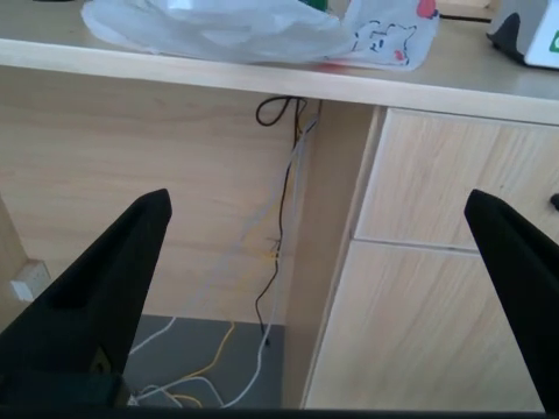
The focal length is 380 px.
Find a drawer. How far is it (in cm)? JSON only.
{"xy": [445, 155], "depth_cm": 30.2}
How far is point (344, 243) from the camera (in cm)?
37.3
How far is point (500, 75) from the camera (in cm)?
30.3
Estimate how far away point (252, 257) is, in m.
1.014
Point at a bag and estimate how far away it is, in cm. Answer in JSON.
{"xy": [238, 30], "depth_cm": 20.5}
